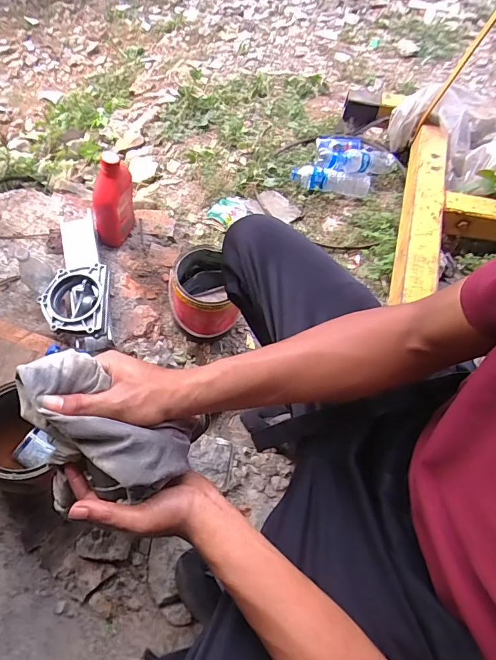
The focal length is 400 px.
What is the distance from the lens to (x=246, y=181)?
1.155m

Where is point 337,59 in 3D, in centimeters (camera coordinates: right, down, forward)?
(34.5, -106.0, 154.1)

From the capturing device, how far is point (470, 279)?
350mm

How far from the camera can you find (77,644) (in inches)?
25.24

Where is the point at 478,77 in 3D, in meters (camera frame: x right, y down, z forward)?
(0.838, -0.930, 1.492)

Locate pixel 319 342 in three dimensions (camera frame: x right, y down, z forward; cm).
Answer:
(7.0, 1.2, 40.2)

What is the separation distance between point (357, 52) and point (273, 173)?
0.860m

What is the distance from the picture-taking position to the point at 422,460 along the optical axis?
0.401 meters

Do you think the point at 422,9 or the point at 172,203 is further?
the point at 422,9

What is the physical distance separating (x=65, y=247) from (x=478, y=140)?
1.131m

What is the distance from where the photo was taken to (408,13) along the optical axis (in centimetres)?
173.5

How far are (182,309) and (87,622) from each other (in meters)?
0.567

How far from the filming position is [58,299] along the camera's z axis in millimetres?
821

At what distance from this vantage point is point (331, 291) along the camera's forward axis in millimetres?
556

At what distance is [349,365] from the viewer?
40.1cm

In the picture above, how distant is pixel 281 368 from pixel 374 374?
93 millimetres

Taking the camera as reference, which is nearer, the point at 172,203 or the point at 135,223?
the point at 135,223

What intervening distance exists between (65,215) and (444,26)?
5.694ft

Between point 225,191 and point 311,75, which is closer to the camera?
point 225,191

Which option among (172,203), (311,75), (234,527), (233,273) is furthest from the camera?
(311,75)

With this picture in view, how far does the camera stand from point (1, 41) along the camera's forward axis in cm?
206.2

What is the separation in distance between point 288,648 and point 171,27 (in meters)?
2.412

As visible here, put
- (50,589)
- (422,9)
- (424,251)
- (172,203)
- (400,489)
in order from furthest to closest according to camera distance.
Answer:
(422,9) > (172,203) > (424,251) > (50,589) > (400,489)
